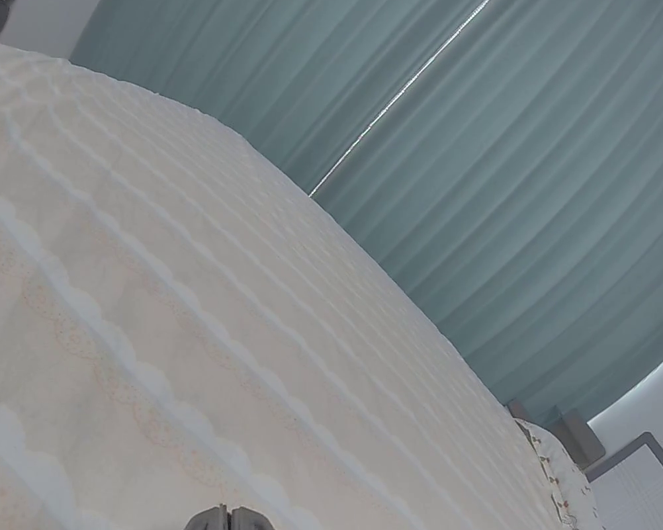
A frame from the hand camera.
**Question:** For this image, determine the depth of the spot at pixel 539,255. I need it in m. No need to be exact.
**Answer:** 1.47 m

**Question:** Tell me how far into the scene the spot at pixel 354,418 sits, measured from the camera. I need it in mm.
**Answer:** 280 mm

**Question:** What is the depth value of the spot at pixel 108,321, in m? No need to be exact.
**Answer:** 0.15 m

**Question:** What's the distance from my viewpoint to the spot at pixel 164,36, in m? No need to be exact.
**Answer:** 1.52 m

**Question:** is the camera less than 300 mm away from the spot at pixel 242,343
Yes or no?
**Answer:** yes

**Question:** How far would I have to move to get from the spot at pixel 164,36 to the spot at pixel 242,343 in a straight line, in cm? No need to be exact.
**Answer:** 195 cm

